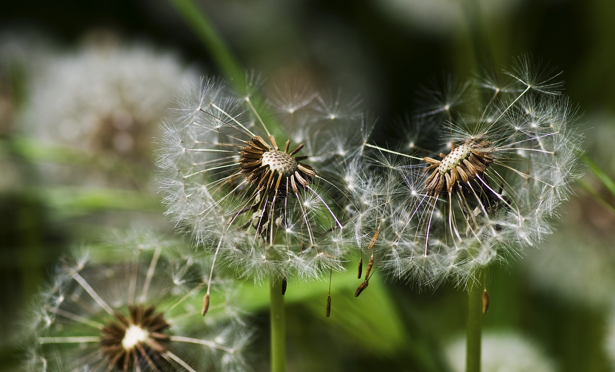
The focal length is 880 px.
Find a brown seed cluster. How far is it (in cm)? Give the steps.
Location: (274, 167)
Endpoints: (239, 152), (311, 182)
Size in the image = √((311 − 239)² + (182 − 152)²) = 78 px
True size ≈ 1.6 cm
Distance = focal length × true size ÷ size in the image = 880 × 1.6 ÷ 78 = 18.1 cm
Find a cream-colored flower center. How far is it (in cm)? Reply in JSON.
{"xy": [280, 162], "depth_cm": 17.9}
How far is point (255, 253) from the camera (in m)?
0.183
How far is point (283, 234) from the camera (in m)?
0.188
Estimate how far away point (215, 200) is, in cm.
19.7
